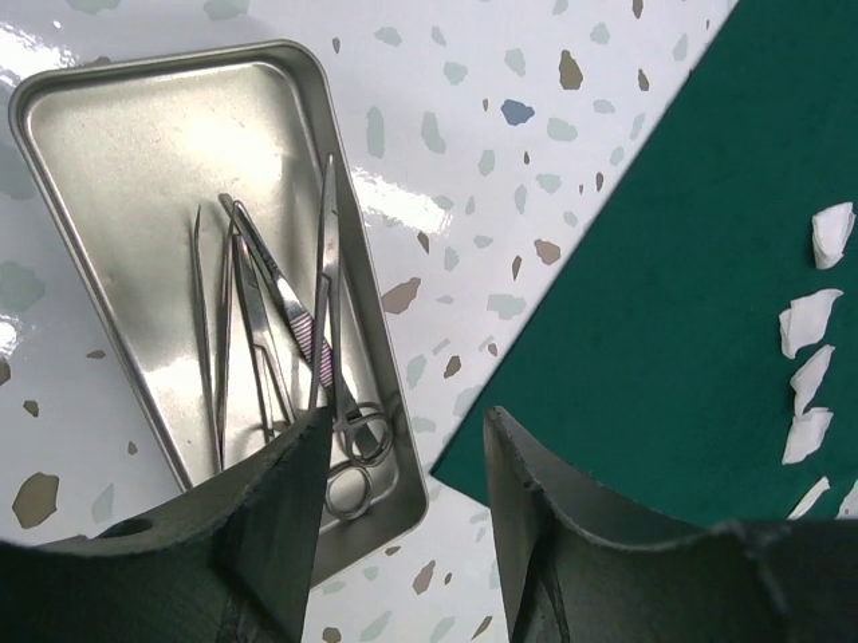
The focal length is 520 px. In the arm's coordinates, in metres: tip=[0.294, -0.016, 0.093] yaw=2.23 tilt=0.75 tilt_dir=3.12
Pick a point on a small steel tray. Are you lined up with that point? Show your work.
Small steel tray: pixel (129, 144)
Spot straight below the gripper: (321, 342)
Error right in the image ≈ -0.058 m
Error up in the image ≈ 0.074 m
Image right, in the arm's axes = (cos(yaw), sin(yaw)) = (cos(2.23), sin(2.23)) = (-0.612, 0.790)
Image up, in the arm's axes = (-sin(yaw), cos(yaw)) = (-0.790, -0.612)
Move = error right × image right + error up × image up = -0.058 × (-0.612, 0.790) + 0.074 × (-0.790, -0.612) = (-0.023, -0.091) m
New position = tip + move = (0.294, -0.016) + (-0.023, -0.091) = (0.271, -0.107) m
Distance to move = √((-0.023)² + (-0.091)²) = 0.094 m
Lined up (within 0.02 m)? 0.094 ≥ 0.02, so no
